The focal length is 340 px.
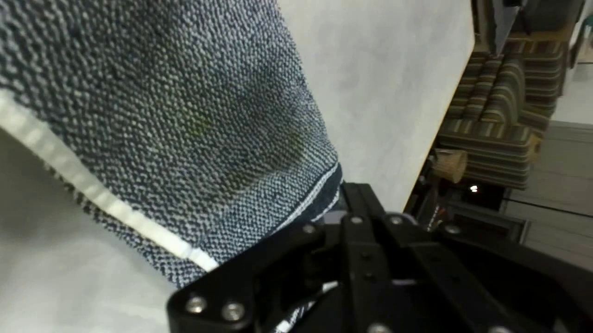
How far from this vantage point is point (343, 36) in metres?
0.269

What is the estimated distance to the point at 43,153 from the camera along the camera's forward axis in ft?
0.346

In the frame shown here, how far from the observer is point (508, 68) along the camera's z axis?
217.4 cm

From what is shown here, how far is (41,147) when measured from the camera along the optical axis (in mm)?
104

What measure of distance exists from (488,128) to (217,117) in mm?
2327

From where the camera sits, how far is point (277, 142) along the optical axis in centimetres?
21.0

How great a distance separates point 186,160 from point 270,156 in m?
0.058

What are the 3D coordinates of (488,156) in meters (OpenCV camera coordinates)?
(1.245, -0.078, 2.207)

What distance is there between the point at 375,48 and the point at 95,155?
0.257m

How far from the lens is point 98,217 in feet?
0.434

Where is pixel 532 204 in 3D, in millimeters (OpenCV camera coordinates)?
(1661, 256, 2400)

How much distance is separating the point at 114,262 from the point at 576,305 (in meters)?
0.181

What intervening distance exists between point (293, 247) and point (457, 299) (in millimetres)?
48

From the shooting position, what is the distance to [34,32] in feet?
0.320

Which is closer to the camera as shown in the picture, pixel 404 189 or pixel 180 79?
pixel 180 79

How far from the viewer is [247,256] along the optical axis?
10.4 centimetres

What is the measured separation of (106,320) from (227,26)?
15.9 centimetres

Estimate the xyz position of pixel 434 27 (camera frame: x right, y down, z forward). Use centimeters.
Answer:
(15.9, -16.2, 39.2)

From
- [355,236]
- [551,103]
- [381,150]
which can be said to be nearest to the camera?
[355,236]

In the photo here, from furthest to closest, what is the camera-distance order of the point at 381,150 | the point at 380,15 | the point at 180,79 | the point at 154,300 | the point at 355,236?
the point at 381,150
the point at 380,15
the point at 154,300
the point at 180,79
the point at 355,236

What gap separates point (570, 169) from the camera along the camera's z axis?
7.681 ft

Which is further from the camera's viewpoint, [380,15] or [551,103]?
[551,103]

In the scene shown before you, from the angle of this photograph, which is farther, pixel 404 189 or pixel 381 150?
pixel 404 189
